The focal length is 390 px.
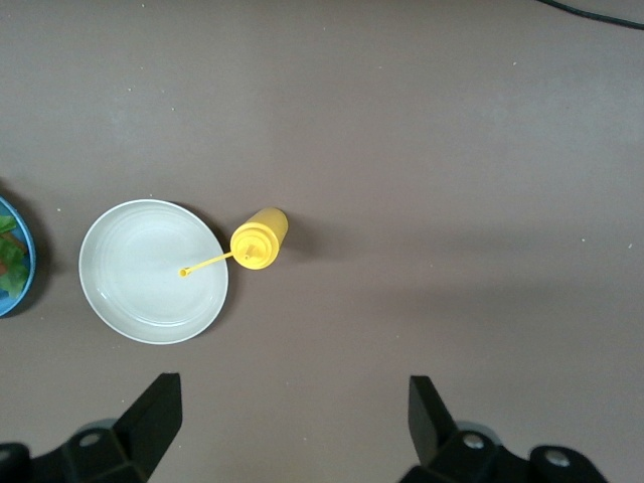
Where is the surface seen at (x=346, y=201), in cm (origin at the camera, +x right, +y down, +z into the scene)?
(2.9, -5.4, 51.2)

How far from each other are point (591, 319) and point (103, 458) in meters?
0.624

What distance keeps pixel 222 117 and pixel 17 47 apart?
26.5cm

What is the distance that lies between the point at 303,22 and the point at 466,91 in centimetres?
21.9

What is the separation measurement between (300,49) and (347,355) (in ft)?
1.352

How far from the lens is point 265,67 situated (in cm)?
48.2

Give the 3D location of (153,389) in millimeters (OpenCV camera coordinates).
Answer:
(-59, 51, 133)

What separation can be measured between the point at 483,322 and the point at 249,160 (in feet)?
1.283

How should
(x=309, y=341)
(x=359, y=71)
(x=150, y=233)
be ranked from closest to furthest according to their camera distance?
(x=359, y=71), (x=150, y=233), (x=309, y=341)

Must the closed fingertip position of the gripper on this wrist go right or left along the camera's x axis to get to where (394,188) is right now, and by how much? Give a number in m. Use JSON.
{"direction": "right", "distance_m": 0.103}

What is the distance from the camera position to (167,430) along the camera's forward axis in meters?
0.137

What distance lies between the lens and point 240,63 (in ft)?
1.578

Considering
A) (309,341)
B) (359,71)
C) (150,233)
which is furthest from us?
(309,341)

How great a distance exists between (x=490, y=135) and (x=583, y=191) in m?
0.147

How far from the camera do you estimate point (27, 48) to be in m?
0.481

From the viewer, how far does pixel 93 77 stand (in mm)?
486

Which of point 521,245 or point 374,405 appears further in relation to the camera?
point 374,405

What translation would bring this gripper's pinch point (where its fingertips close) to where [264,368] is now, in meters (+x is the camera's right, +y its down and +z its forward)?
(-0.077, 0.122, 0.399)

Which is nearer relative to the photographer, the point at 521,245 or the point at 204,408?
the point at 521,245

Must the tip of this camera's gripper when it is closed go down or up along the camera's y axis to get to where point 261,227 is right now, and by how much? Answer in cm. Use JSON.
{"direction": "up", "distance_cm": 7.5}

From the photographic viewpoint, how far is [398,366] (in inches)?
22.05

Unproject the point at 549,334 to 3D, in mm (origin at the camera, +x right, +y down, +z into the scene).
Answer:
(320, 130, 549)

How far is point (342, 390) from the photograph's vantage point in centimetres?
56.9

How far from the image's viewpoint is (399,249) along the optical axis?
525 mm

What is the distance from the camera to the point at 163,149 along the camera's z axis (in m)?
0.503

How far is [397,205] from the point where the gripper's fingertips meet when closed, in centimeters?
38.1
